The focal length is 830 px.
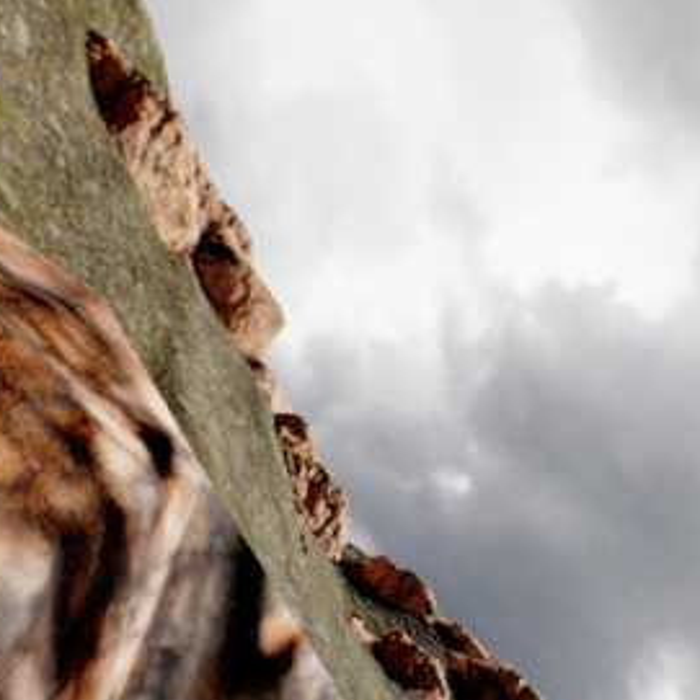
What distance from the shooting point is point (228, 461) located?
133ft

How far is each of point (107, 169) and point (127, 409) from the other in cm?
5045

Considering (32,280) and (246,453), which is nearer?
(32,280)

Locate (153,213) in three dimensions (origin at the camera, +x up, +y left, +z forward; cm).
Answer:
(902, 1299, 5983)

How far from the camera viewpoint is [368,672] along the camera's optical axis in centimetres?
4945

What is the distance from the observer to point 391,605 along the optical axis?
6771 centimetres

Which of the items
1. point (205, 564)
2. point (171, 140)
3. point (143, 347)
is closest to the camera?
point (205, 564)

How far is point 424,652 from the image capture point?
5791 cm

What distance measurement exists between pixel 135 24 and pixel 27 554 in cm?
8353

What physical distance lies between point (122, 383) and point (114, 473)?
3.01 ft

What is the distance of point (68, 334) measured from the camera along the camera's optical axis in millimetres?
4604

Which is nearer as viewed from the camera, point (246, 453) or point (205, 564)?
point (205, 564)

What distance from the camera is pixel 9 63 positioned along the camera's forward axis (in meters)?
42.6

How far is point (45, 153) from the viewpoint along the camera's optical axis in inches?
1652

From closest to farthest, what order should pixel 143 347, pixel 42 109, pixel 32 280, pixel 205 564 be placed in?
pixel 205 564 → pixel 32 280 → pixel 143 347 → pixel 42 109

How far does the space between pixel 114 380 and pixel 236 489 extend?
35454 millimetres

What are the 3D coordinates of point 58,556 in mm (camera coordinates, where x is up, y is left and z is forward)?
(-786, 1063, 3192)

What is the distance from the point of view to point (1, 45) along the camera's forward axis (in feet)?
139

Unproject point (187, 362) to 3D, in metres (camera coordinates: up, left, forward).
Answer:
(-0.89, 7.92, 43.19)

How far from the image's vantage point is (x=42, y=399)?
3.80m

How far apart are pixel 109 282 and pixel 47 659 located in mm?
37882

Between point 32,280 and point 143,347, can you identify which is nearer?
point 32,280

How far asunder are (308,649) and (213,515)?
3.87 feet
